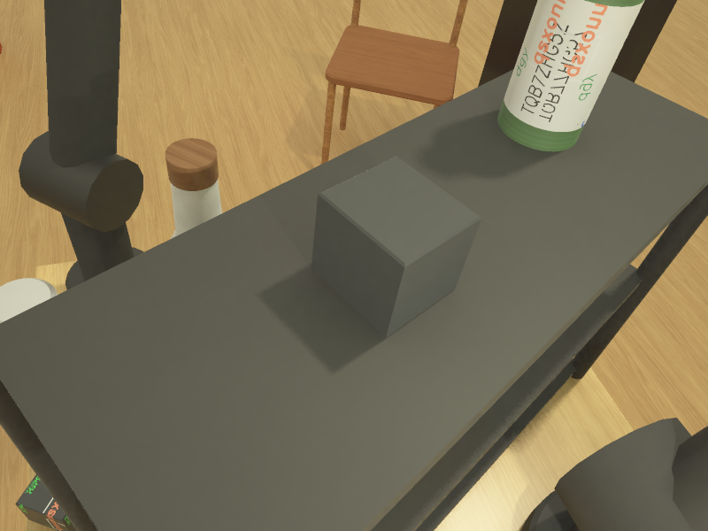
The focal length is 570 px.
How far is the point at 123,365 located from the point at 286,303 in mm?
72

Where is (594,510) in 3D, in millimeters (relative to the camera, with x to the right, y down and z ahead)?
(166, 169, 393)

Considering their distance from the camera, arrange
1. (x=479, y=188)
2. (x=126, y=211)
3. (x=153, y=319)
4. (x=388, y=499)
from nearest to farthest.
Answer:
(x=388, y=499)
(x=153, y=319)
(x=479, y=188)
(x=126, y=211)

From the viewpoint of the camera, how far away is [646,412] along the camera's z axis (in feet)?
5.53

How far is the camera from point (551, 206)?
0.33 metres

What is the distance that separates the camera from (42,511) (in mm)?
440

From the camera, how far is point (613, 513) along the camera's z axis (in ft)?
1.25

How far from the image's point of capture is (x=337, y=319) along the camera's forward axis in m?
0.26

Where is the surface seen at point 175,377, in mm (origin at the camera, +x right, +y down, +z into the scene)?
(-71, 45, 227)

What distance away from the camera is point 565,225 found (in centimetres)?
31.8

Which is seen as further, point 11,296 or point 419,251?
point 11,296

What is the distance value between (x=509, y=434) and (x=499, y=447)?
0.059 ft

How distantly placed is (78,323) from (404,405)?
0.14 m

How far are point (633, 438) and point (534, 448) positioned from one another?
0.19m

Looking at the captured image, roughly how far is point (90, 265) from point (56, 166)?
11.4cm

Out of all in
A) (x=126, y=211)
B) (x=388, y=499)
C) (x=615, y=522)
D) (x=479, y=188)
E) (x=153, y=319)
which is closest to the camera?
(x=388, y=499)

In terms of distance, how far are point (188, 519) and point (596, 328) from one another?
37.4 centimetres

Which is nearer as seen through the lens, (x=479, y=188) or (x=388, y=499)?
(x=388, y=499)

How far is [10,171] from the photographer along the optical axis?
2073 millimetres

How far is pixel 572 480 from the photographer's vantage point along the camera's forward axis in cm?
40.9

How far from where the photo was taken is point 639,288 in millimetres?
517

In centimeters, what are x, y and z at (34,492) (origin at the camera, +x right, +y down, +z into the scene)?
(-25.3, 17.9, 44.9)

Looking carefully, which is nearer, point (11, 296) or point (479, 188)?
point (479, 188)
